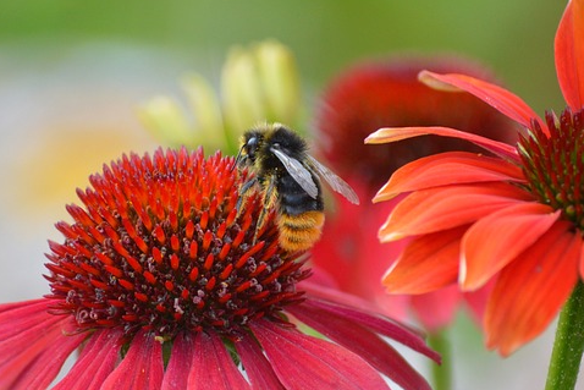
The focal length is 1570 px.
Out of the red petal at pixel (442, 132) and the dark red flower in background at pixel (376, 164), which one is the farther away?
the dark red flower in background

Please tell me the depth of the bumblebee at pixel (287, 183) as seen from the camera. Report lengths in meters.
approx. 0.218 meters

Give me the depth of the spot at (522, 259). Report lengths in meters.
approx. 0.178 meters

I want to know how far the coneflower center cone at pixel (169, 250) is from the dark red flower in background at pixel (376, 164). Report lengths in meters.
approx. 0.092 meters

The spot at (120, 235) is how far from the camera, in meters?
approx. 0.203 meters

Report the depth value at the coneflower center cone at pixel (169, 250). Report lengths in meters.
approx. 0.202 meters

